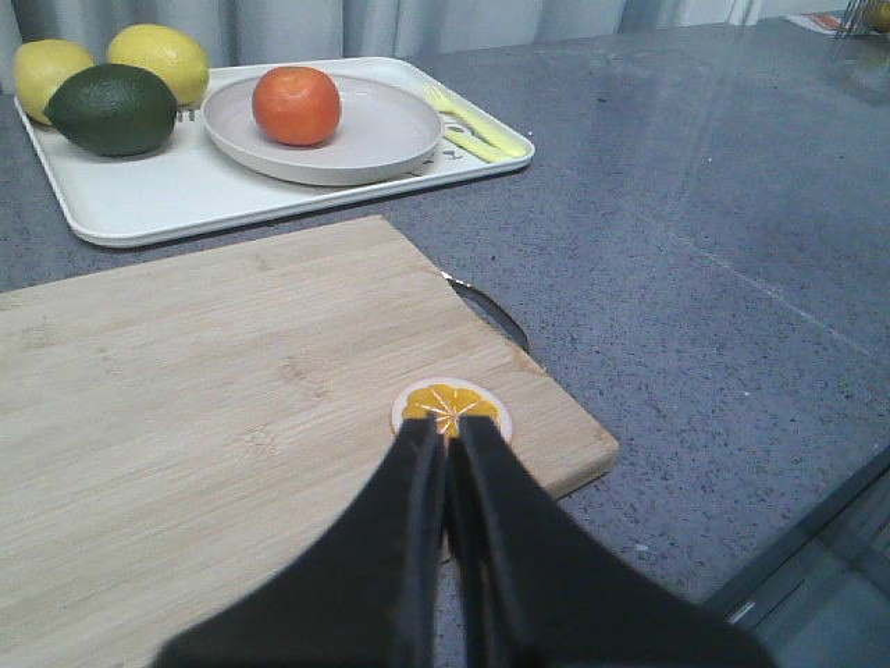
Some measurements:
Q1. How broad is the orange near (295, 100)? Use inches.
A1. 2.7 inches or so.

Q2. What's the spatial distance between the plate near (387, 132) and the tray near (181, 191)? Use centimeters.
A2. It comes to 20.3 centimeters.

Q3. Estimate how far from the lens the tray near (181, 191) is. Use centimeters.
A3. The tray near (181, 191) sits about 49.8 centimeters away.

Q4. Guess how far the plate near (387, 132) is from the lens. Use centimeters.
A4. Looks like 62.6 centimeters.

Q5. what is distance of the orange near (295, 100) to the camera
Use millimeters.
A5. The orange near (295, 100) sits about 535 millimeters away.

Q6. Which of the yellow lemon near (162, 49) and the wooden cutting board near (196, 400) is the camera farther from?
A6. The farther one is the yellow lemon.

